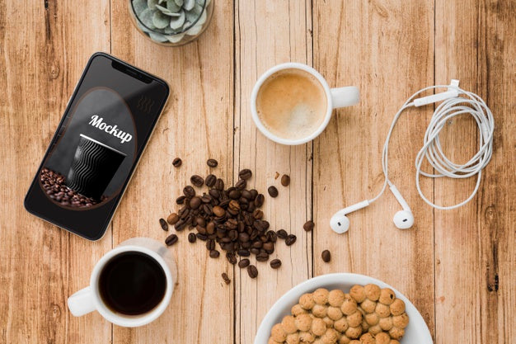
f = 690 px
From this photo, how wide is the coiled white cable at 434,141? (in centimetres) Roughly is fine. approx. 8 cm
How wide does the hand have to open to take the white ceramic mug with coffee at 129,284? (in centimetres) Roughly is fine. approx. 6 cm
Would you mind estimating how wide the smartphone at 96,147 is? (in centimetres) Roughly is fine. approx. 7 cm
